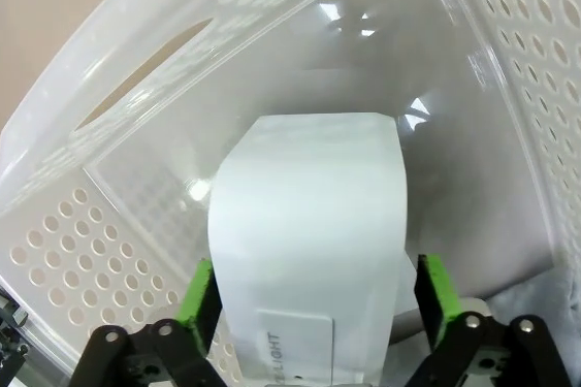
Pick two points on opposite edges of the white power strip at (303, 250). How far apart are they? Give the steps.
True size ≈ 4.7 cm
Edge pixels: (210, 250), (404, 250)
Size in pixels = 404 − 210 = 194 px
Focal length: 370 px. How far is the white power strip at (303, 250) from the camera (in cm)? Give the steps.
Distance from the camera = focal length × true size ÷ size in pixels = 370 × 4.7 ÷ 194 = 9.0 cm
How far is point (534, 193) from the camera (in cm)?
15.1
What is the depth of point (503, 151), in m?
0.145
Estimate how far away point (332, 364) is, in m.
0.099
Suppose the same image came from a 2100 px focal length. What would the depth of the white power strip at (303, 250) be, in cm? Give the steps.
Distance from the camera = focal length × true size ÷ size in pixels = 2100 × 4.7 ÷ 194 = 50.9 cm
